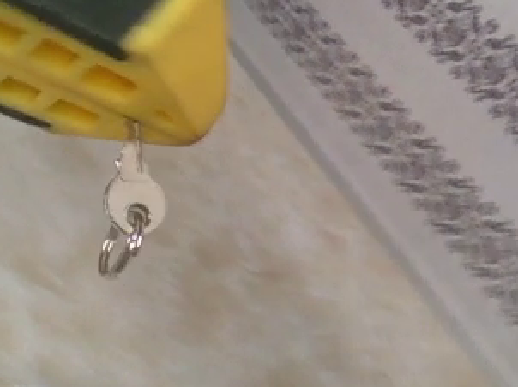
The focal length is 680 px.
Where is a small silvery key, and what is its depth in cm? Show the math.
Position in the image: (134, 199)
Edge pixels: (104, 198), (166, 204)
Size in the image = √((166 - 104)² + (204 - 198)²) = 62 px
Actual size ≈ 1.3 cm
Distance from the camera = focal length × actual size / size in the image = 680 × 1.3 / 62 = 14.3 cm
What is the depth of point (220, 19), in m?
0.147
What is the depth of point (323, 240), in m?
0.672
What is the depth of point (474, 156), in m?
0.681
